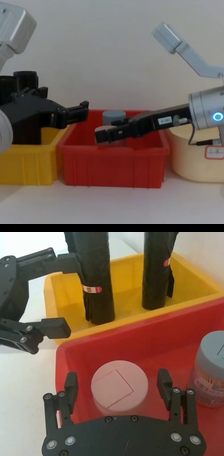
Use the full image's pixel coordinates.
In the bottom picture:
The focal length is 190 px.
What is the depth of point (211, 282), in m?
0.272
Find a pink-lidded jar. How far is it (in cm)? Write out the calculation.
Pixel: (119, 386)
Edge pixels: (90, 388), (148, 388)
Span in the image = 148 - 90 = 58 px
True span ~ 4.8 cm
Distance from the camera = focal length * true span / span in the image = 190 * 4.8 / 58 = 15.7 cm
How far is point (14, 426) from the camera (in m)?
0.228
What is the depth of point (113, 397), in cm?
15.2
